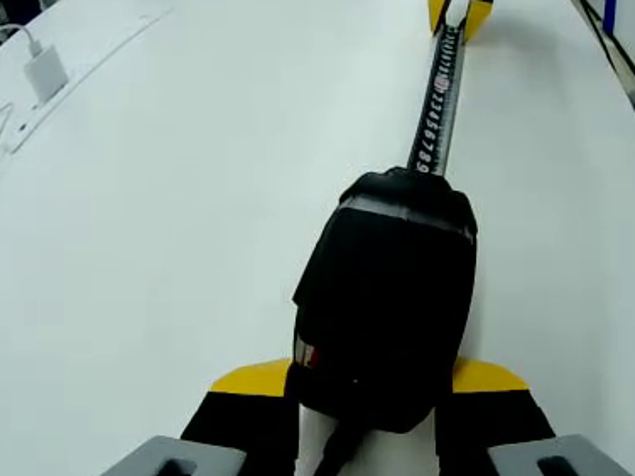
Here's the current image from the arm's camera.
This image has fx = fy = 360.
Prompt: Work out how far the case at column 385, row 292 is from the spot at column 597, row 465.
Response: roughly 6.5 cm

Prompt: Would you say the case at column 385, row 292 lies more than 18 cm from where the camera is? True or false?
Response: false

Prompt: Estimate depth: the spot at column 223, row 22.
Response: roughly 34.7 cm

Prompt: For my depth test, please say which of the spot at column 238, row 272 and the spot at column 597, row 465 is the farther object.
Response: the spot at column 238, row 272

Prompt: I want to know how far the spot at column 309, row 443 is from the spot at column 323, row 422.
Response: roughly 1.1 cm

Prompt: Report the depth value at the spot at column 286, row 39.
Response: roughly 30.7 cm

